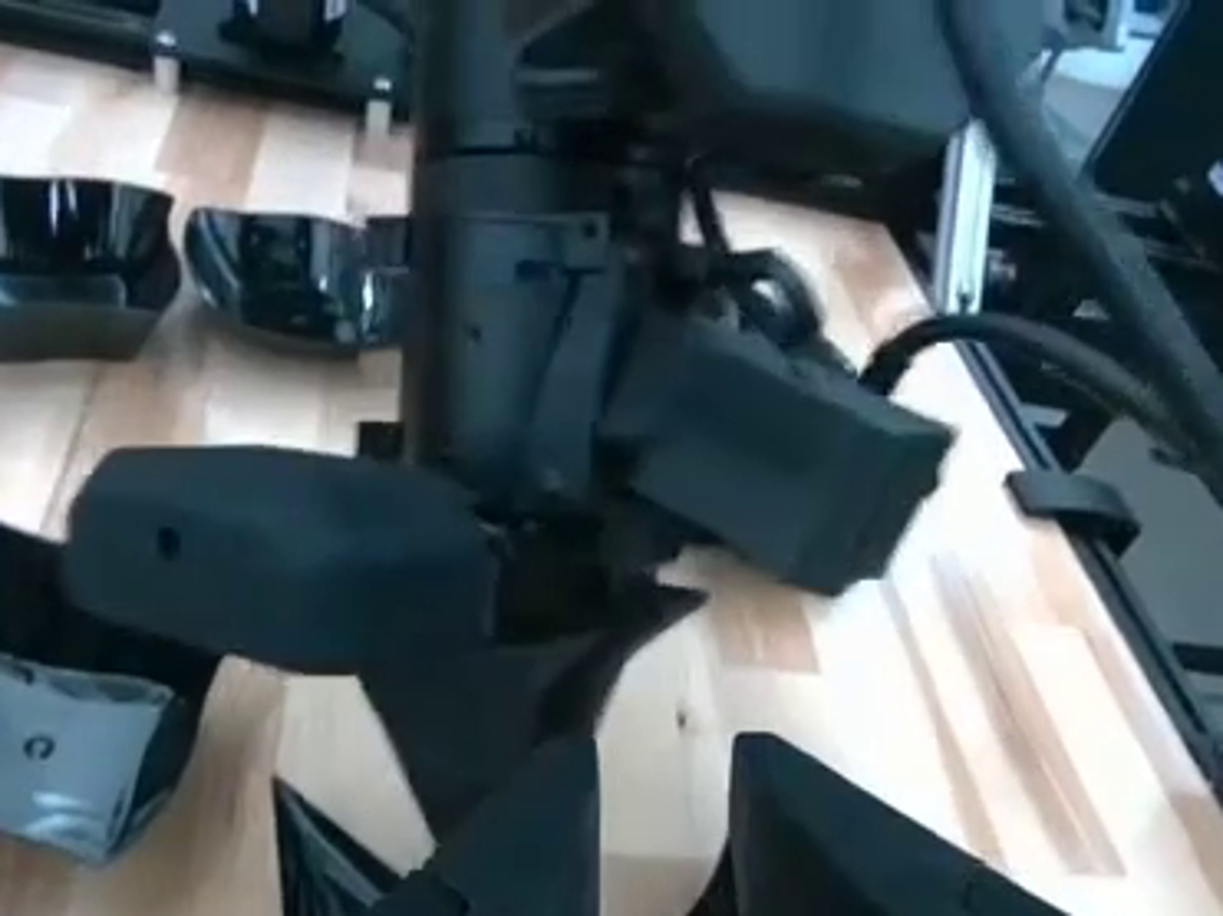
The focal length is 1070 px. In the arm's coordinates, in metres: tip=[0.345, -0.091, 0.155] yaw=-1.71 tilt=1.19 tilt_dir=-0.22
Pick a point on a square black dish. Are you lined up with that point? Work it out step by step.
Square black dish: at (34, 275)
Where the gripper would land if it went straight down: below the picture
Offset right in the picture ≈ -0.196 m
Offset up in the picture ≈ 0.318 m
Picture right, in the arm's axes = (cos(yaw), sin(yaw)) = (cos(-1.71), sin(-1.71)) = (-0.139, -0.990)
Picture up, in the arm's axes = (-sin(yaw), cos(yaw)) = (0.990, -0.139)
Move = offset right × picture right + offset up × picture up = -0.196 × (-0.139, -0.990) + 0.318 × (0.990, -0.139) = (0.342, 0.150) m
New position = tip + move = (0.345, -0.091) + (0.342, 0.150) = (0.687, 0.059) m
Distance to move = √(0.342² + 0.150²) = 0.373 m
Lined up (within 0.02 m)? 0.373 ≥ 0.02, so no
